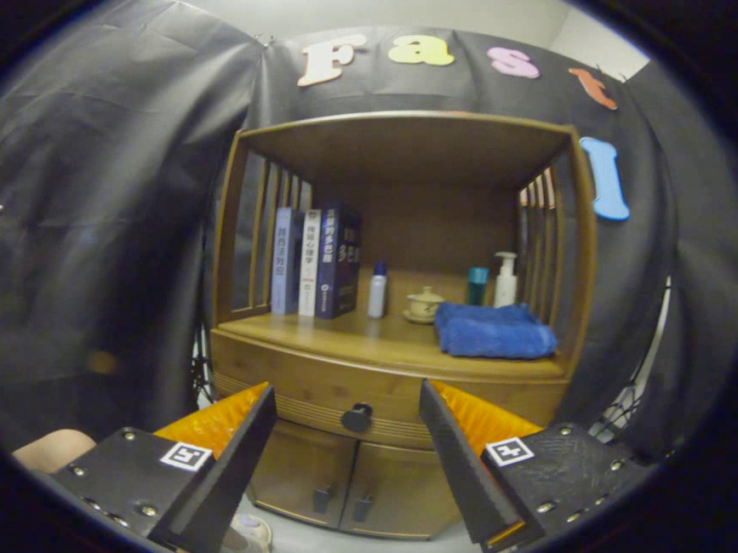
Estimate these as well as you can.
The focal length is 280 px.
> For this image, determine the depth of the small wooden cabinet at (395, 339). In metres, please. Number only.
0.454
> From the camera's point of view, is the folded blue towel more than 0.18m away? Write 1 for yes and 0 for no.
1
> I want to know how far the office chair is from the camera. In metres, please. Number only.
not found
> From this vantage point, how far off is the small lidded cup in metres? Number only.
0.569
